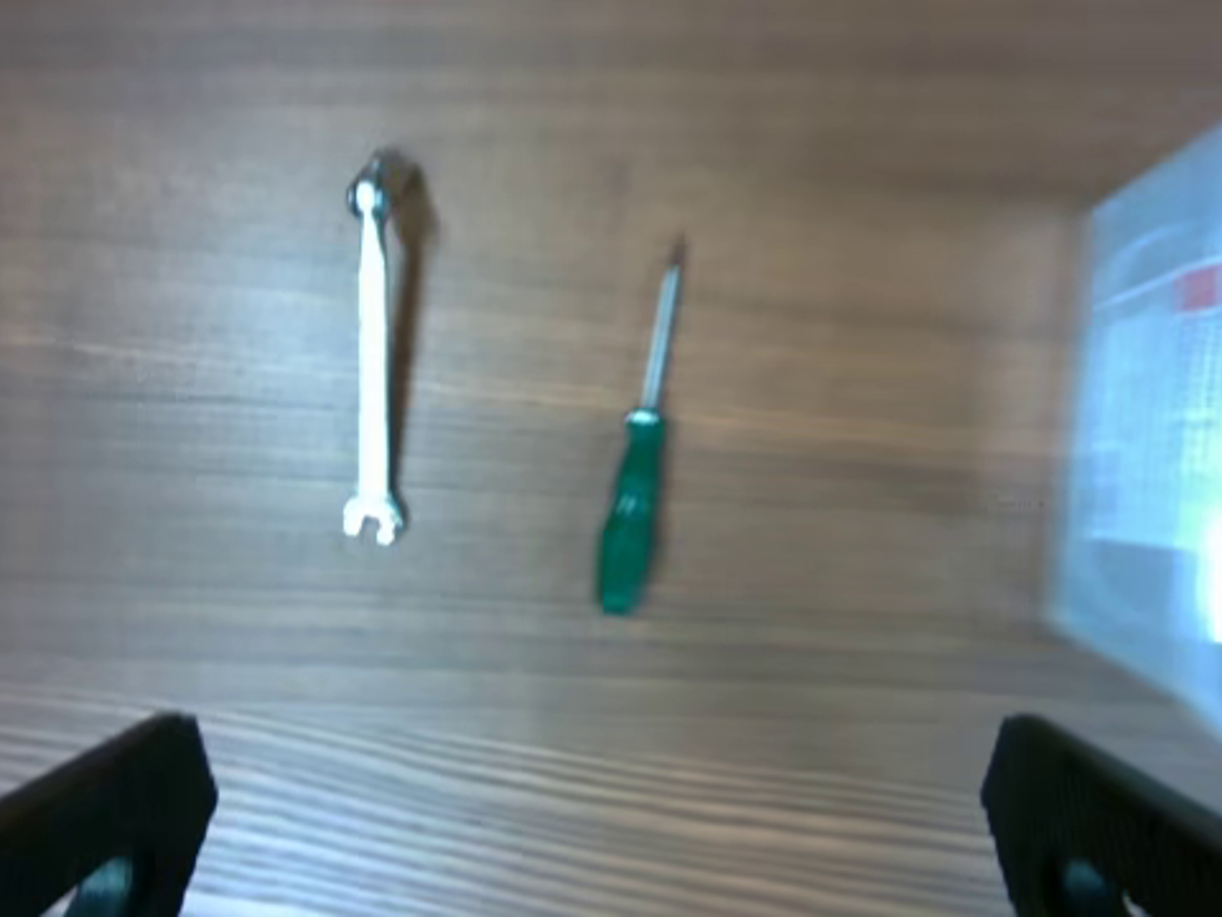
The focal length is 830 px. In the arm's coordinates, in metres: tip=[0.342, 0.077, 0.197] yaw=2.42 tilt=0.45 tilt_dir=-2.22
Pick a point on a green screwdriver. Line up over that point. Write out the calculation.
Green screwdriver: pixel (630, 526)
Going straight down, the gripper lands at: (621, 555)
Offset right in the picture ≈ 0.003 m
Offset up in the picture ≈ 0.010 m
Picture right, in the arm's axes = (cos(yaw), sin(yaw)) = (cos(2.42), sin(2.42)) = (-0.751, 0.661)
Picture up, in the arm's axes = (-sin(yaw), cos(yaw)) = (-0.661, -0.751)
Move = offset right · picture right + offset up · picture up = 0.003 · (-0.751, 0.661) + 0.010 · (-0.661, -0.751) = (-0.009, -0.006) m
Target = tip + move = (0.342, 0.077) + (-0.009, -0.006) = (0.333, 0.071) m
Distance to move = √((-0.009)² + (-0.006)²) = 0.011 m
Already lined up (within 0.02 m)? 0.011 < 0.02, so yes
